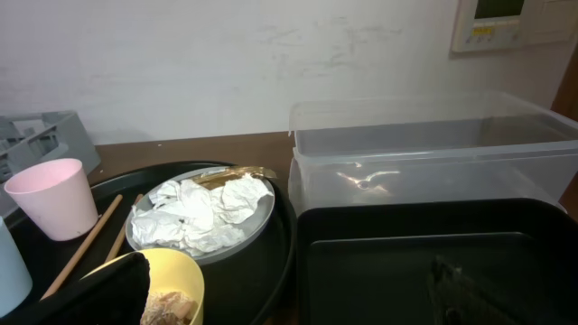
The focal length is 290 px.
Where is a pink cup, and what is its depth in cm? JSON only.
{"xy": [49, 189], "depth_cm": 32.1}
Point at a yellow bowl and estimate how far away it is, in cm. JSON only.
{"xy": [175, 271], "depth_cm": 27.5}
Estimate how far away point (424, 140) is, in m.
0.49
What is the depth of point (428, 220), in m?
0.32
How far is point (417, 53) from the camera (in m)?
0.56
